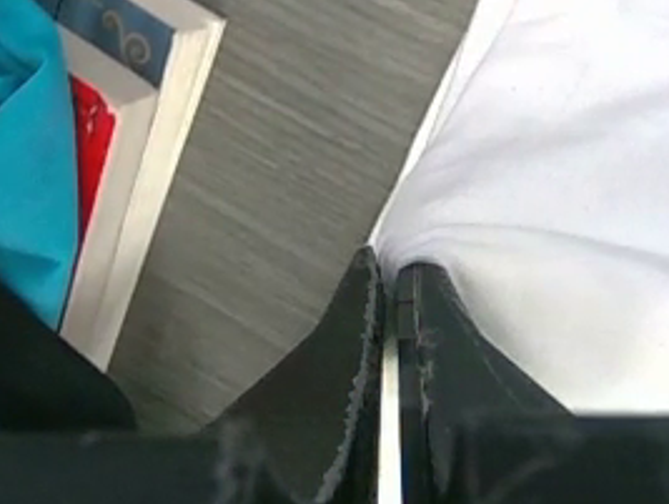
Range to the point at 51,149 in mm? Roughly is fine. Just the number.
Answer:
235
How far off is the point at 384,6 from the point at 51,149 in mm? Roughly is fine. Just the number.
Answer:
87
From this vantage point, how far off is the point at 46,1 in mm? Roughly is fine. Just the number.
Answer:
259
Tell me the distance from the camera to the point at 384,6. (Unit: mm) Roughly is fine. Just the number.
Answer:
240
How far is the point at 86,41 from where the picture was taken in mm? Roughly is fine. Just the number.
Answer:
257
How far away does the point at 464,159 sit from the point where this was shot in mm? Roughly is fine. Just the number.
Answer:
221
